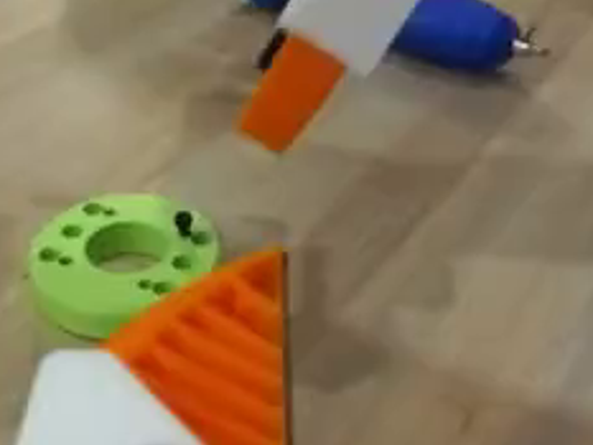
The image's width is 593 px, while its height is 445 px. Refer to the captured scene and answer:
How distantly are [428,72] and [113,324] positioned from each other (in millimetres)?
325

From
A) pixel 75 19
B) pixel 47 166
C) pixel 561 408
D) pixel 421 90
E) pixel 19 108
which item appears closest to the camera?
pixel 561 408

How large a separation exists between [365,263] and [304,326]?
0.057 m

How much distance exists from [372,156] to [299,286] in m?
0.129

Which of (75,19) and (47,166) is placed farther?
(75,19)

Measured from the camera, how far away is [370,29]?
0.309 meters

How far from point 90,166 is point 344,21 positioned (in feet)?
0.821

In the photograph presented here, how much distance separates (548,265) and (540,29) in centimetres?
29.1

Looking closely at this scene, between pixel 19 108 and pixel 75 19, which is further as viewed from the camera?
pixel 75 19

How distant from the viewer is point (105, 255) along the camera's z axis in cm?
44.5

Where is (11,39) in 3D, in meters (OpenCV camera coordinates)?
(-0.197, -0.126, 0.642)

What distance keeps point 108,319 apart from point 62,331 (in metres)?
0.029

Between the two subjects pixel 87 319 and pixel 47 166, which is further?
pixel 47 166

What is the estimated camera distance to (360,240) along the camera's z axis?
47.8 centimetres

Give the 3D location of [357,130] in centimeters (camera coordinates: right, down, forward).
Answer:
(3.7, -5.5, 56.5)

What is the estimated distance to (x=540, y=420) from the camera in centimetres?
38.5

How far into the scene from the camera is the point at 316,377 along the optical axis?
39.7cm

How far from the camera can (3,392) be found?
1.245ft

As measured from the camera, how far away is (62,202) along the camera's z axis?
1.608ft

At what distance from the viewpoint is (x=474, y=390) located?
1.305ft

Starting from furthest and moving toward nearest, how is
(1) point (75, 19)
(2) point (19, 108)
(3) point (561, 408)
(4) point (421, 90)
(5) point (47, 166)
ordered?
1. (1) point (75, 19)
2. (4) point (421, 90)
3. (2) point (19, 108)
4. (5) point (47, 166)
5. (3) point (561, 408)

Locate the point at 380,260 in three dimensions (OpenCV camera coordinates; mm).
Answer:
(42, 19, 465)

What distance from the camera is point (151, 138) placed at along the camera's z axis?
54.7 cm
